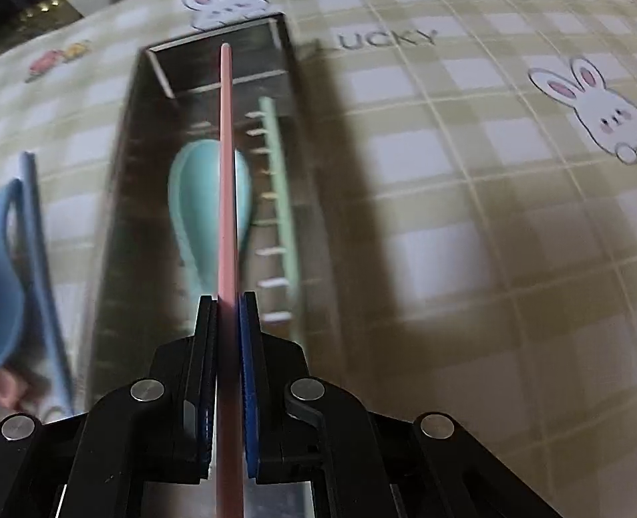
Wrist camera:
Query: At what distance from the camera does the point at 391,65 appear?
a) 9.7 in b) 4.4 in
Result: a) 9.7 in
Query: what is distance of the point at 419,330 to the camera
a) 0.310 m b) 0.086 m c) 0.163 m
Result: c) 0.163 m
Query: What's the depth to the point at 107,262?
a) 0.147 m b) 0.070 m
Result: a) 0.147 m
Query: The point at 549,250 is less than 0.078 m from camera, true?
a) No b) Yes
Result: a) No
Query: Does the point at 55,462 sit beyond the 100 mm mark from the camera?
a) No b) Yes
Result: a) No
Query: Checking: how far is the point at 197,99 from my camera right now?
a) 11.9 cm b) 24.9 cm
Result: b) 24.9 cm
